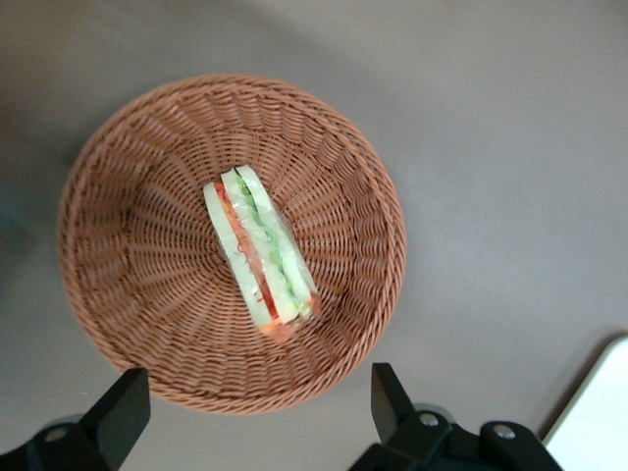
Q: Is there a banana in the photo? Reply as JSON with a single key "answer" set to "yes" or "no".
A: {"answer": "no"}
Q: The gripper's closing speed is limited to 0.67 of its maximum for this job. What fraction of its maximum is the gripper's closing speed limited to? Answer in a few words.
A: 0.67 of maximum
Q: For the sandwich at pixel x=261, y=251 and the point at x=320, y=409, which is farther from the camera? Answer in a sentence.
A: The point at x=320, y=409 is the more distant one.
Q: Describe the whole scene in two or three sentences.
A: A round brown wicker basket sits on a plain grey surface, with a wrapped sandwich lying inside it. Black gripper parts show along the bottom edge of the photo. Part of a white object with a rounded corner is visible at the lower right.
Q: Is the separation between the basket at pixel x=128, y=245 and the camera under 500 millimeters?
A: Yes.
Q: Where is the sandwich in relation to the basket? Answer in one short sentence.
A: The sandwich is in the basket.
